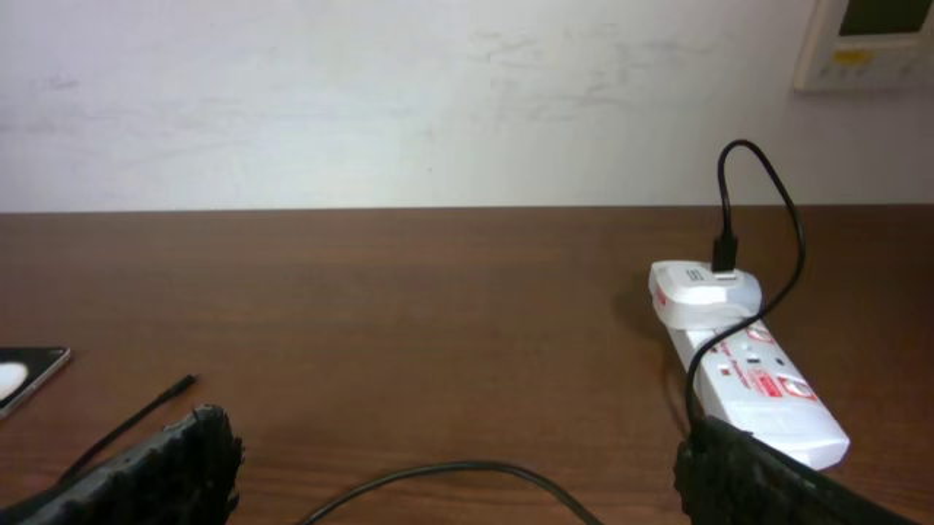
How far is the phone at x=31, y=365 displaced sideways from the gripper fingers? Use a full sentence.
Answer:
To be in line with the phone at x=31, y=365, the fingertips should slide 346 mm left.
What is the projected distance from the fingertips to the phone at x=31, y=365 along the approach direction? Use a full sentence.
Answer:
The forward distance from the fingertips along the approach axis to the phone at x=31, y=365 is 232 mm.
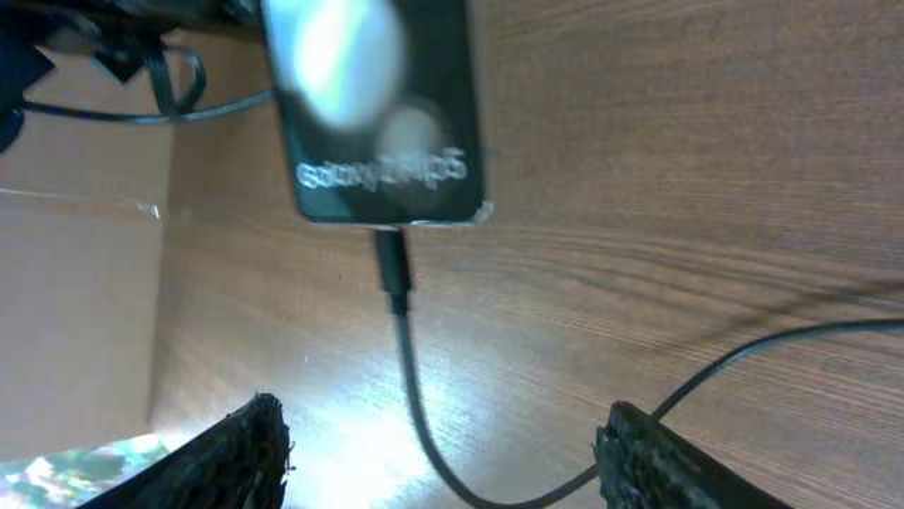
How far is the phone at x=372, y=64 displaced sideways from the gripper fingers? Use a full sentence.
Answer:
To be in line with the phone at x=372, y=64, the fingertips should slide 18 mm left.
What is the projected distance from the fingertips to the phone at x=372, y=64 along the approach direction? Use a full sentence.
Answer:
The forward distance from the fingertips along the approach axis to the phone at x=372, y=64 is 42 mm.
